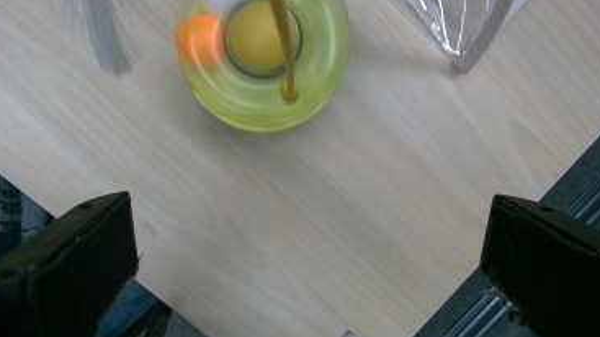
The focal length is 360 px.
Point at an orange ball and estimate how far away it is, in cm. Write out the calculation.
Position in the image: (200, 35)
Opposite edges: (198, 16), (202, 66)
Apparent span = √((202 − 198)² + (66 − 16)²) = 50 px
Physical span ≈ 2.4 cm
Depth = focal length × physical span / apparent span = 360 × 2.4 / 50 = 17.3 cm
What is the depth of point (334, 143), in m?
0.236
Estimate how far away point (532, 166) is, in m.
0.253
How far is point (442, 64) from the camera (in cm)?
23.7
